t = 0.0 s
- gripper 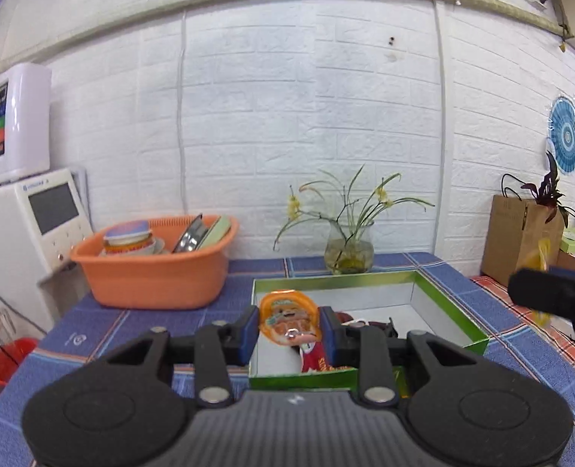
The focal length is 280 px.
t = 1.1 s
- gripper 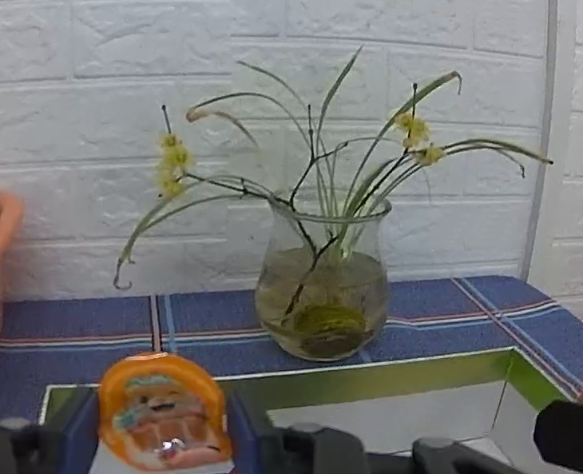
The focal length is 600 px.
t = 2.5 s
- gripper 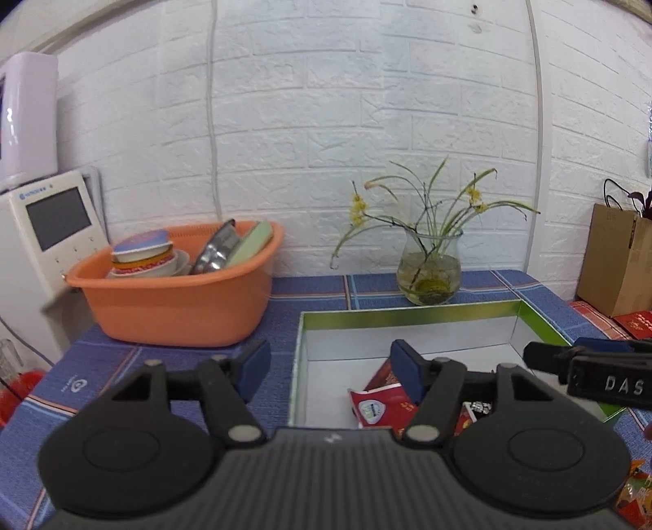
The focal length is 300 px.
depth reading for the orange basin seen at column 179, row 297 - 0.317 meters.
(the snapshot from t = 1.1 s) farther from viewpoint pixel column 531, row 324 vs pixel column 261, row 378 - Pixel column 531, row 324.
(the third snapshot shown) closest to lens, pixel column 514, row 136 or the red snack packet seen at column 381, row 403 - The red snack packet seen at column 381, row 403.
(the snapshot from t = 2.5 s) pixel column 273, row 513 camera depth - 0.038 meters.
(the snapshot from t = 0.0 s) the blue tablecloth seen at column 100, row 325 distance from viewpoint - 0.406 meters.
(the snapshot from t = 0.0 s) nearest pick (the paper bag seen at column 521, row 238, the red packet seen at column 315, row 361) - The red packet.
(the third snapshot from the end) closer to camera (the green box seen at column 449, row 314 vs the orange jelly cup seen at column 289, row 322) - The orange jelly cup.
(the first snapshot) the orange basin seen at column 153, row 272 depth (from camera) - 0.419 meters.
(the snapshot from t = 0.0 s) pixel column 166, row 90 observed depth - 0.578 meters.
